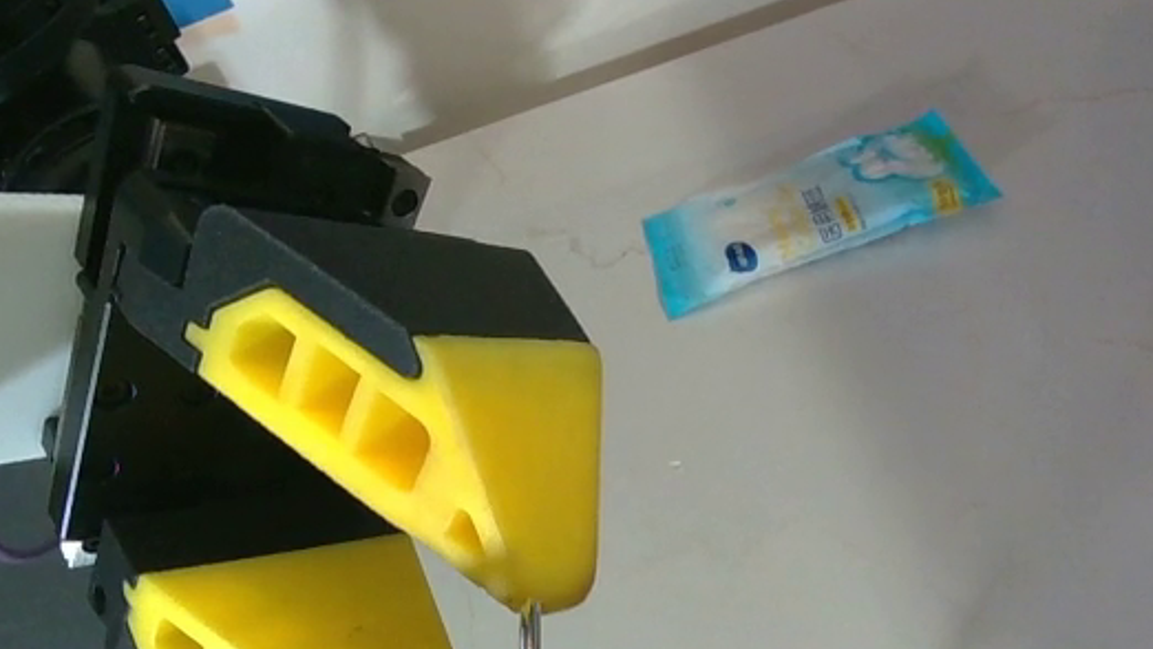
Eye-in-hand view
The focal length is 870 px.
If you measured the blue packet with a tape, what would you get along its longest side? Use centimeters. 17.6 cm.
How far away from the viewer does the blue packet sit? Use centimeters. 45.9 cm.
